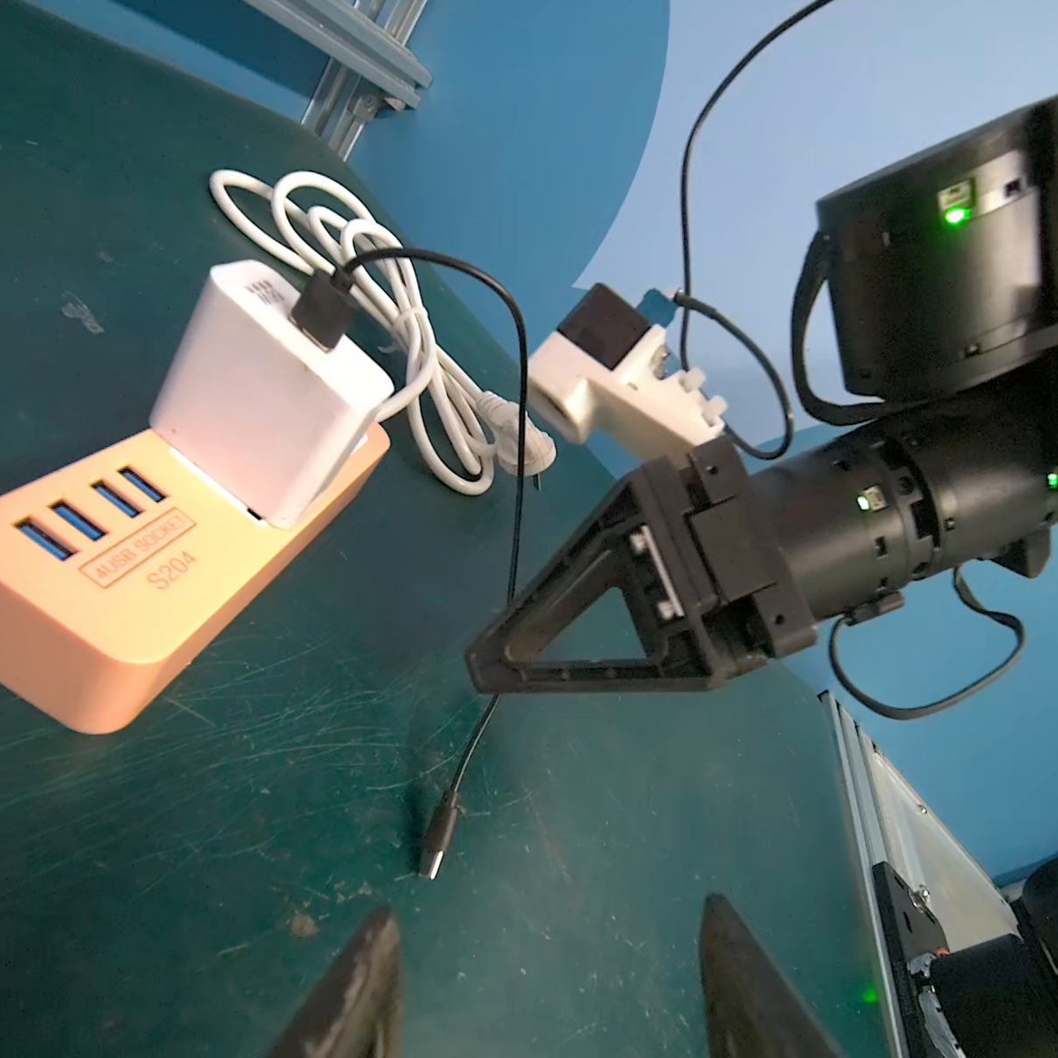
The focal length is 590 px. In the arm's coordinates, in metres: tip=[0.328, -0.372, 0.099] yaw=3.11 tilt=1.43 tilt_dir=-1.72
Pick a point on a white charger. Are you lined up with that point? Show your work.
White charger: pixel (264, 409)
Spot straight below the gripper: (303, 1055)
Gap right in the picture ≈ -0.080 m
Gap up in the picture ≈ 0.108 m
Picture right, in the arm's axes = (cos(yaw), sin(yaw)) = (cos(3.11), sin(3.11)) = (-1.000, 0.032)
Picture up, in the arm's axes = (-sin(yaw), cos(yaw)) = (-0.032, -1.000)
Move = gap right · picture right + gap up · picture up = -0.080 · (-1.000, 0.032) + 0.108 · (-0.032, -1.000) = (0.077, -0.111) m
New position = tip + move = (0.328, -0.372) + (0.077, -0.111) = (0.405, -0.483) m
Distance to move = √(0.077² + (-0.111)²) = 0.135 m
Lined up (within 0.02 m)? 0.135 ≥ 0.02, so no
